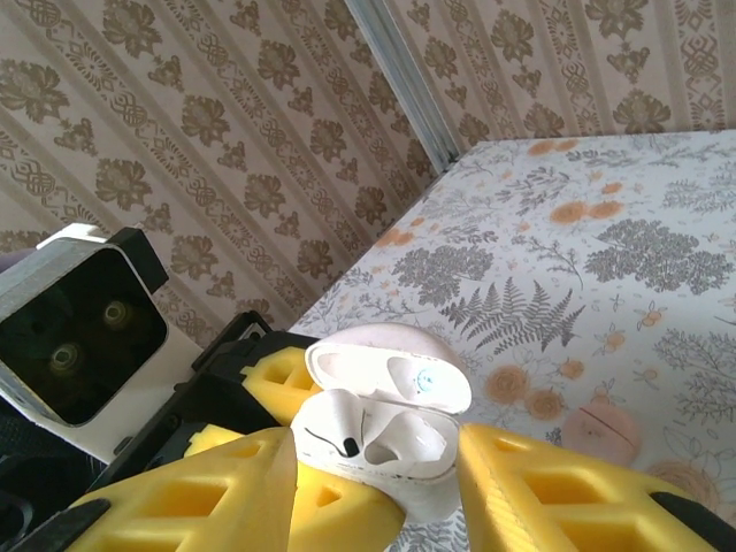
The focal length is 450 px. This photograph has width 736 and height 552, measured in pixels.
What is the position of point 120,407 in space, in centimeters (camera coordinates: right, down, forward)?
(-8.4, 4.4, 14.9)

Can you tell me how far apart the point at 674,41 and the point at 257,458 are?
23.30 inches

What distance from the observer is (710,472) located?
27.7 cm

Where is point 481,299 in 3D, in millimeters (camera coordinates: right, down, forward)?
(122, 27, 501)

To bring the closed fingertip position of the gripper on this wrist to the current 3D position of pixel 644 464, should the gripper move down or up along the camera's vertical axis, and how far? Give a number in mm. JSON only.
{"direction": "down", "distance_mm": 91}

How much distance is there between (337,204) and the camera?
0.772 meters

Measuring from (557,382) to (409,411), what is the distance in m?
0.307

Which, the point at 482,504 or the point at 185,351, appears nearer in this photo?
the point at 482,504

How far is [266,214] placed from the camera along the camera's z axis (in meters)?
0.707

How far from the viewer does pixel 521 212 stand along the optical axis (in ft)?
1.896

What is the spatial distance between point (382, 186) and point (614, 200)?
41.1 centimetres

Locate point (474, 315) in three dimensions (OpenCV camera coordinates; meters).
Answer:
(0.112, 0.043, 0.488)

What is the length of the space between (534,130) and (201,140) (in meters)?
0.497

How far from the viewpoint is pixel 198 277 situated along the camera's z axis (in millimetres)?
668

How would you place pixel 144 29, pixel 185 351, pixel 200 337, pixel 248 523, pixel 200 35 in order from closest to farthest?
pixel 248 523 → pixel 185 351 → pixel 144 29 → pixel 200 35 → pixel 200 337

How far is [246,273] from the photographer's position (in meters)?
0.708

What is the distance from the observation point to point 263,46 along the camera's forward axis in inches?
25.85

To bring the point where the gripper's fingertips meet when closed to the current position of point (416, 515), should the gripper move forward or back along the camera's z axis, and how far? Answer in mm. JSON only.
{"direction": "forward", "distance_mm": 20}

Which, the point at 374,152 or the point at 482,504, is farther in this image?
the point at 374,152

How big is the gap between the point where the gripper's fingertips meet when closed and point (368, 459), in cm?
1.9

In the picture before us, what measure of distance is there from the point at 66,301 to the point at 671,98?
0.619m

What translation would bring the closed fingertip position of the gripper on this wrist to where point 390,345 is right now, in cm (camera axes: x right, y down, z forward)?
(0.4, -1.7, 2.4)

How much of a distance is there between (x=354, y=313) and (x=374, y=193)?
11.03 inches

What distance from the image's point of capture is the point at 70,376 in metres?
0.129

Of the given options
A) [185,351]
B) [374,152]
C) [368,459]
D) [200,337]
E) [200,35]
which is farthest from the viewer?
[374,152]

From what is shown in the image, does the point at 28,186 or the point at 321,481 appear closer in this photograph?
the point at 321,481

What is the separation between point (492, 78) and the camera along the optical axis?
2.217ft
